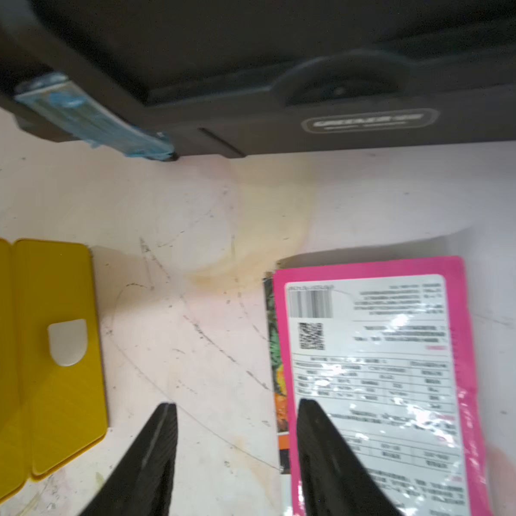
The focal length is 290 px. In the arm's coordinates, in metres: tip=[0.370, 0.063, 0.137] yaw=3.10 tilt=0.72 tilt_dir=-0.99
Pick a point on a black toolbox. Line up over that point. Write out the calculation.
Black toolbox: at (317, 66)
Going straight down, the gripper lands at: (311, 350)
Offset right in the picture ≈ 0.027 m
Offset up in the picture ≈ 0.110 m
Picture right, in the arm's axes = (cos(yaw), sin(yaw)) = (cos(3.10), sin(3.10)) = (-0.999, 0.042)
Picture up, in the arm's axes = (-sin(yaw), cos(yaw)) = (-0.042, -0.999)
Move = offset right × picture right + offset up × picture up = 0.027 × (-0.999, 0.042) + 0.110 × (-0.042, -0.999) = (-0.032, -0.109) m
Goal = tip + move = (0.370, 0.063) + (-0.032, -0.109) = (0.338, -0.046) m
Distance to move = √((-0.032)² + (-0.109)²) = 0.114 m
Already lined up (within 0.02 m)? 0.114 ≥ 0.02, so no
